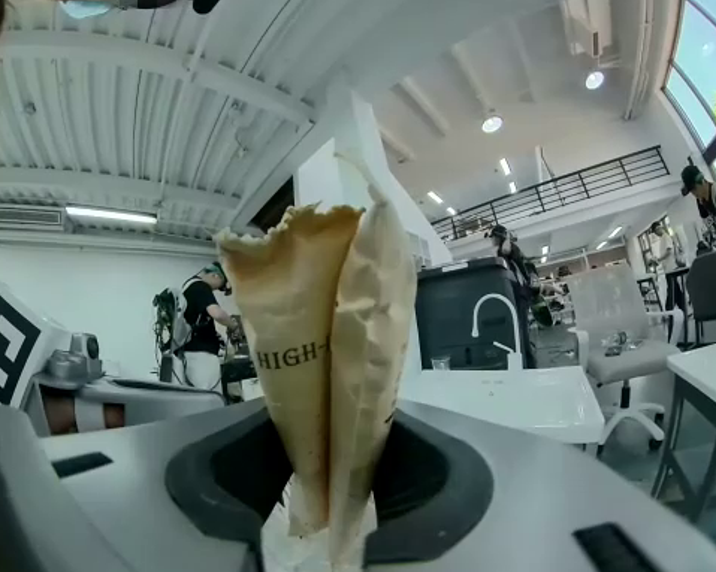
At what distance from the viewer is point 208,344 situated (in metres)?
1.337

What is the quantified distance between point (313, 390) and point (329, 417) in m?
0.015

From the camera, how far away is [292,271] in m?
0.067

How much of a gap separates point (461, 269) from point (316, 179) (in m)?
1.544

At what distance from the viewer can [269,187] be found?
2.323 m

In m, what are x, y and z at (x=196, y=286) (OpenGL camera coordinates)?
(-1.121, -0.002, -1.335)

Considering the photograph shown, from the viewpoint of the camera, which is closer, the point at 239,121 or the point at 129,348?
the point at 239,121

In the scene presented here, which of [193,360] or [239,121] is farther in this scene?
[239,121]

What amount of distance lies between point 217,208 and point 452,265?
2.988 m

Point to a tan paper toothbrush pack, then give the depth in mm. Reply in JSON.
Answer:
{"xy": [326, 347], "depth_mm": 71}

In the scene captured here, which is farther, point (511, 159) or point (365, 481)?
point (511, 159)

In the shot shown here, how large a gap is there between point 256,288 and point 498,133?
7035 mm

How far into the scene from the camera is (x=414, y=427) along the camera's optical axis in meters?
0.073

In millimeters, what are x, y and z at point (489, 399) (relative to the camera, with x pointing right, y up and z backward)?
(513, -432, -768)

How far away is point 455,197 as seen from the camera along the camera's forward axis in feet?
19.425

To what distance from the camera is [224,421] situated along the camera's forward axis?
0.214 ft

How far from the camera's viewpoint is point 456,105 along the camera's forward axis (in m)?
4.303

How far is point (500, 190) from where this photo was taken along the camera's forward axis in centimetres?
515.2
